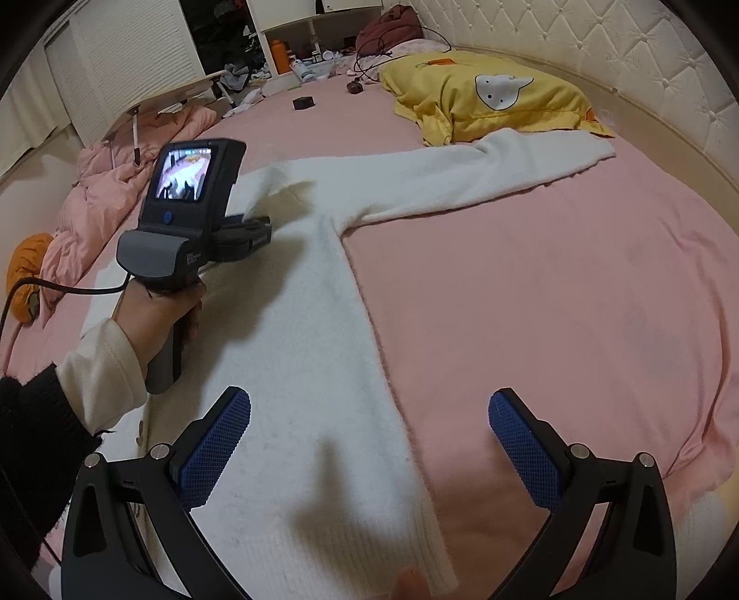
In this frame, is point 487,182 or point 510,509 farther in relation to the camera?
point 487,182

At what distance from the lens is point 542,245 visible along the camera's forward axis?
0.23 meters

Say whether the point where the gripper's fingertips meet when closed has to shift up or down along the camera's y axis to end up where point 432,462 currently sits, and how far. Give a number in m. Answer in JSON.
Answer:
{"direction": "down", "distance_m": 0.059}

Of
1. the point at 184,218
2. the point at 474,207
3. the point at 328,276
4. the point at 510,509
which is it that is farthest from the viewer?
the point at 474,207

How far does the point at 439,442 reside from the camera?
0.537ft

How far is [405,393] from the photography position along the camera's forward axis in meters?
0.19

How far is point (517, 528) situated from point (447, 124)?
19.04 inches

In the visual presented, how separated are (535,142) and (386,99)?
45.3cm

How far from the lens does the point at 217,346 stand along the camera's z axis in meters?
0.23

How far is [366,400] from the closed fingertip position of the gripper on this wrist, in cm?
4.8

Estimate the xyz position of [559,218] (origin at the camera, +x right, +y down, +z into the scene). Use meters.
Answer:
(0.208, -0.100, 0.247)

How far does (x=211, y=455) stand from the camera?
0.07 metres

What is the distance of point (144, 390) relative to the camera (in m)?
0.15

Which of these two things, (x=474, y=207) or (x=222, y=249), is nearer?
(x=222, y=249)

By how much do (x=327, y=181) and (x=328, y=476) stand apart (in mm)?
324

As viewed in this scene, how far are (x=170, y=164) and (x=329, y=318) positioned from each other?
0.19 meters

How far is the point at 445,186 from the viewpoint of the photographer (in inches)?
11.96

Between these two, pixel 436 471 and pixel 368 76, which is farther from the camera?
pixel 368 76

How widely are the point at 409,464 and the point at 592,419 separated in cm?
13.4

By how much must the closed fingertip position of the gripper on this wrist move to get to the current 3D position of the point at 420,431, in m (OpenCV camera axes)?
(0.033, 0.042, 0.041)

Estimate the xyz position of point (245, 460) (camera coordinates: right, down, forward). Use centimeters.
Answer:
(-8.6, 10.5, 16.6)

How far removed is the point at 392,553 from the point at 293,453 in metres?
0.09

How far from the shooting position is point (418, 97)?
41.4 cm

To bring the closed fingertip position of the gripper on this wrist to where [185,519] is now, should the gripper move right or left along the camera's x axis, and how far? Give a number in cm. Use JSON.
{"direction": "left", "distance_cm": 4.1}

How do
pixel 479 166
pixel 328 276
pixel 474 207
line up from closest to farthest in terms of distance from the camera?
1. pixel 328 276
2. pixel 474 207
3. pixel 479 166

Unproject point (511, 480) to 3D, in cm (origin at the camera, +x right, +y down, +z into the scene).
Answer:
(8.9, 10.7, 13.8)

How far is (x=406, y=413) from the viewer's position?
17.9cm
